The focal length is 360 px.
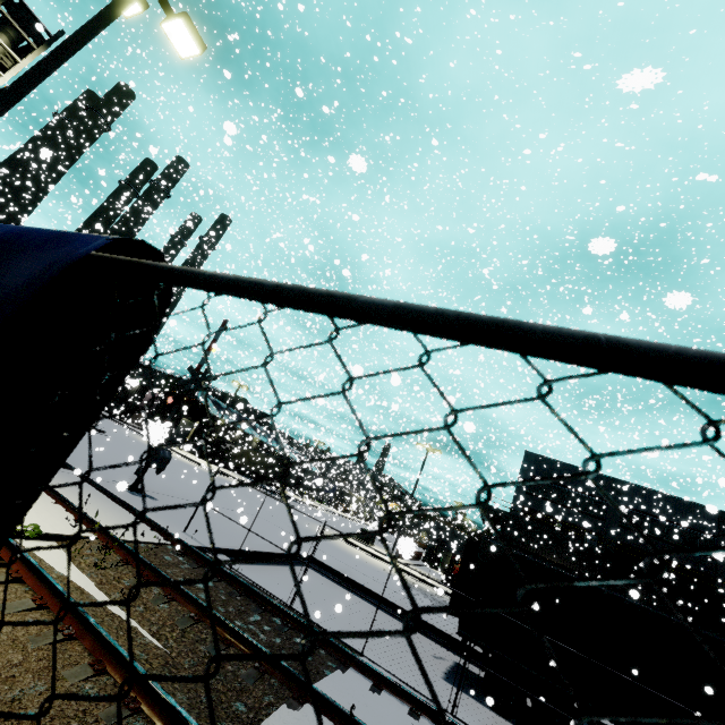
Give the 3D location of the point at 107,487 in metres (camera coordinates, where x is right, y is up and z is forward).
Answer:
(-8.40, -4.12, 11.92)

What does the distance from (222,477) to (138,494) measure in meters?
26.1

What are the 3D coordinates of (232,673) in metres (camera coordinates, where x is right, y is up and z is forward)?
(-1.88, -4.50, 5.24)

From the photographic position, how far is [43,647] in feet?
13.5

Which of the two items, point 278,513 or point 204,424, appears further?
point 204,424

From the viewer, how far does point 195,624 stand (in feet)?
19.7

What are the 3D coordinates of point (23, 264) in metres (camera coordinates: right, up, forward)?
(-0.68, 0.20, 0.73)

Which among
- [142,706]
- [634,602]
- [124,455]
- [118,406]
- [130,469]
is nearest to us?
[142,706]

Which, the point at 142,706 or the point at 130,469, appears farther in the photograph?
the point at 130,469

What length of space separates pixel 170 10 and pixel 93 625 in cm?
1073

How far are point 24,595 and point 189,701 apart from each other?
272 centimetres

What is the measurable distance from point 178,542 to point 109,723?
6.46m

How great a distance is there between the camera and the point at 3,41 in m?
7.34

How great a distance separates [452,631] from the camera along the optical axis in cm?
1413

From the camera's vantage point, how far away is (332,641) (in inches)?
286

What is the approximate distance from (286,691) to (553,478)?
6.89 meters

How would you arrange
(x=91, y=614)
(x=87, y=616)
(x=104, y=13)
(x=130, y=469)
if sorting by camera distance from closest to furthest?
1. (x=87, y=616)
2. (x=91, y=614)
3. (x=104, y=13)
4. (x=130, y=469)

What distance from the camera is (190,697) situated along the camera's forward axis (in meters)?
4.40

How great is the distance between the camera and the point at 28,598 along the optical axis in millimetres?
4754

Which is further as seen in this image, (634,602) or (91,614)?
(634,602)

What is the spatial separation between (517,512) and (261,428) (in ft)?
138

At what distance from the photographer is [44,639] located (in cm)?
421

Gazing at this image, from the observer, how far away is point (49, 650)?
4.09 m
